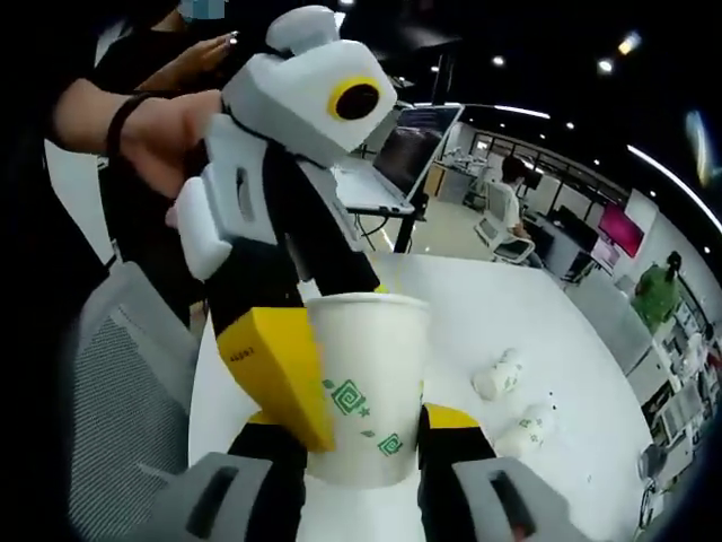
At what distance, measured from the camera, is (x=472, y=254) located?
8.647 ft

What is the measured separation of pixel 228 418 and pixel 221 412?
12 millimetres

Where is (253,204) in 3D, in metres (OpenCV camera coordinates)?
(-0.037, -0.029, 0.071)

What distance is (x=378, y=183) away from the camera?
573mm

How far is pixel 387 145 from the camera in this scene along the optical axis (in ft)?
2.037

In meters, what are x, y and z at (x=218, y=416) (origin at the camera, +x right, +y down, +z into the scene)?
(-0.177, 0.157, 0.223)

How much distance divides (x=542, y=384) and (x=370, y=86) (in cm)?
54.8

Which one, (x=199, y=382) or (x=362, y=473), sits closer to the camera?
(x=362, y=473)

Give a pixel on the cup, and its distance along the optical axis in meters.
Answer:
(363, 384), 0.082 meters

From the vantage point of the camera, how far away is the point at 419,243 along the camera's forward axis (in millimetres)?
2506

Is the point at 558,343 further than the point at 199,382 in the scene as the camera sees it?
Yes

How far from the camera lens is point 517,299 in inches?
23.50

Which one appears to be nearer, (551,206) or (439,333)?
(439,333)

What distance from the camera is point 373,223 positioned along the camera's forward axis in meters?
2.692

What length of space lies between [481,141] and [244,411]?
6.731 meters

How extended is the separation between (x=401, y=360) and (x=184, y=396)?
1.040 ft

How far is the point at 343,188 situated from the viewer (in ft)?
1.687

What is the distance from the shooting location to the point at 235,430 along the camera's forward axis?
21.7 cm
